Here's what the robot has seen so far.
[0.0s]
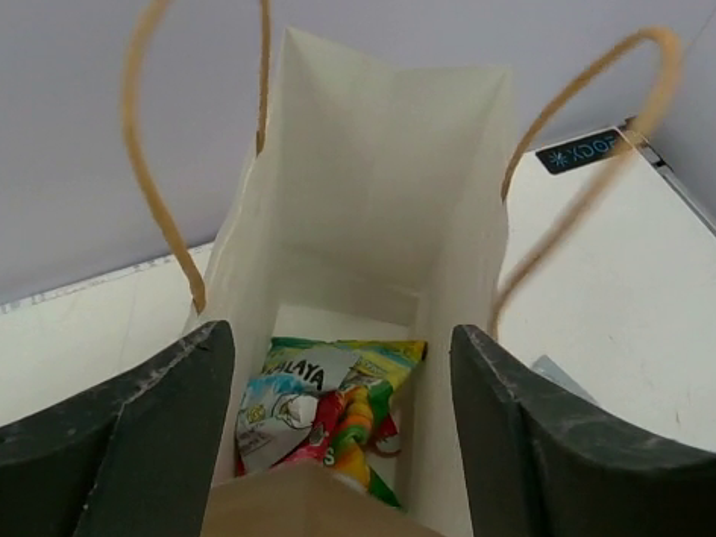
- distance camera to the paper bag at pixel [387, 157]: 31.8cm.
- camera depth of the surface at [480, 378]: 11.3cm.
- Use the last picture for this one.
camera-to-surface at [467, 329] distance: 13.6cm.
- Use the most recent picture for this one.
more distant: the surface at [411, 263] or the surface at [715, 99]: The surface at [715, 99].
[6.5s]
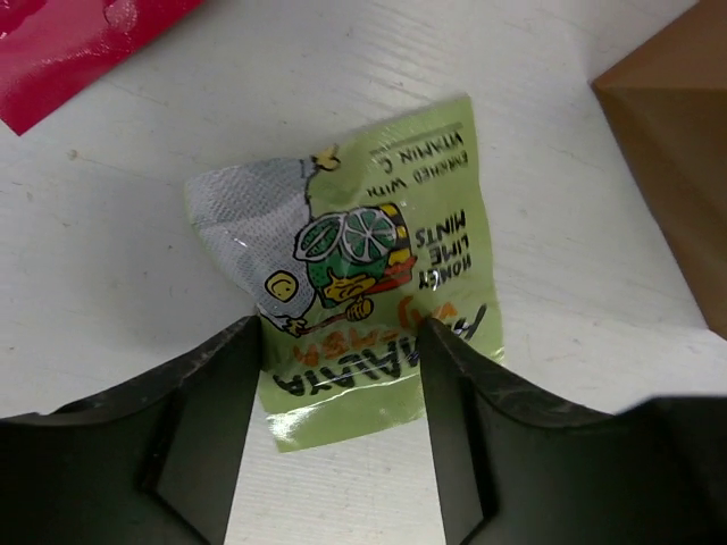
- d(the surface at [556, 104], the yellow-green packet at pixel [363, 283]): 7.7cm.
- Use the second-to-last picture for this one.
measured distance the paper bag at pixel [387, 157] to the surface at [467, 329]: 19.7cm.
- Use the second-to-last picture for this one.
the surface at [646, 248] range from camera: 56.7cm.
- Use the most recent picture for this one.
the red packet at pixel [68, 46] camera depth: 11.1cm.
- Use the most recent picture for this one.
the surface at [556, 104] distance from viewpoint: 12.9cm.
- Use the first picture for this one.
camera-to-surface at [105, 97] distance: 37.2cm.
